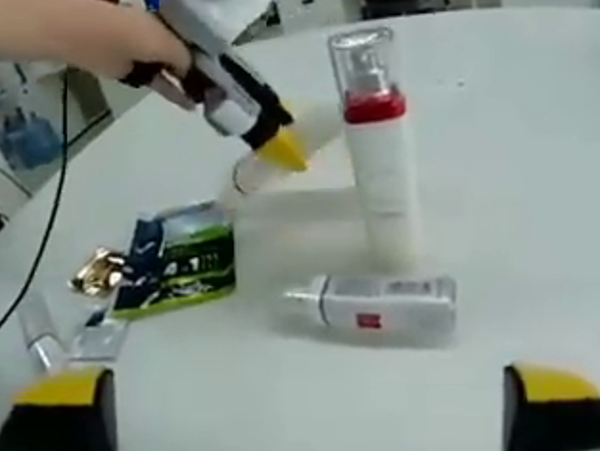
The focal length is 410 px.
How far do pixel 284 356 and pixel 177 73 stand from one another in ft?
0.712

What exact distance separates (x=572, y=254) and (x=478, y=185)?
4.59 inches

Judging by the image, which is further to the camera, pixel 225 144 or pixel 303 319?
pixel 225 144

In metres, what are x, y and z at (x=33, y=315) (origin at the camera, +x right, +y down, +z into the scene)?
(-0.242, 0.087, 0.302)

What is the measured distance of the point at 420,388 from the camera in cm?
21.1

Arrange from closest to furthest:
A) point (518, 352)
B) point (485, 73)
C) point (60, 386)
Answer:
point (60, 386), point (518, 352), point (485, 73)

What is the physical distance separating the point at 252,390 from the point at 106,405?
0.532ft

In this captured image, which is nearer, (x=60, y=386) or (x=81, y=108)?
(x=60, y=386)

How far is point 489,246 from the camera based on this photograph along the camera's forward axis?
0.280 metres

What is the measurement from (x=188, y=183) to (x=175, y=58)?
235mm

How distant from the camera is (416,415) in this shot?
199 millimetres

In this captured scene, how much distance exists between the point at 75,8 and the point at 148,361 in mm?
258

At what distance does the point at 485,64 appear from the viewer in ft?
1.862

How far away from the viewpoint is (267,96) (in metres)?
0.361

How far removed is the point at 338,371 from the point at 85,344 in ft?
0.702

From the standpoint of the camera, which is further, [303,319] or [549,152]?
[549,152]

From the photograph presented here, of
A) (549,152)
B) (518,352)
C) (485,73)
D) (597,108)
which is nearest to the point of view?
(518,352)

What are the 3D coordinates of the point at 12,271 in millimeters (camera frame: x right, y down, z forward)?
(-375, 68, 427)

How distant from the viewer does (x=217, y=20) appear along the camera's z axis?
0.818 ft

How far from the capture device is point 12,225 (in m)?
0.538

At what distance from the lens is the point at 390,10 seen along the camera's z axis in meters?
2.827

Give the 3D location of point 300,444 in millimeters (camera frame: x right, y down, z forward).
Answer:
(-1, 124, 203)

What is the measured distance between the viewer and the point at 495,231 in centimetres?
29.1
